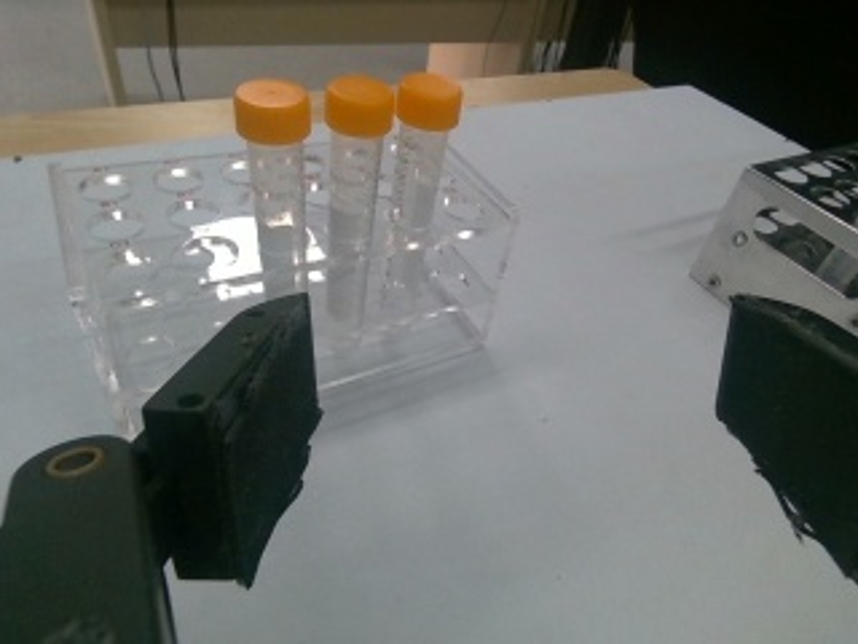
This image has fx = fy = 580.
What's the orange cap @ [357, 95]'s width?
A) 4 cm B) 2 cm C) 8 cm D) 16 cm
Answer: B) 2 cm
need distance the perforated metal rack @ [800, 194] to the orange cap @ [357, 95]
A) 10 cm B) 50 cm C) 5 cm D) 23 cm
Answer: D) 23 cm
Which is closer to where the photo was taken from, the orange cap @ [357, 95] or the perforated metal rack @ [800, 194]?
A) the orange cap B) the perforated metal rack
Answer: A) the orange cap
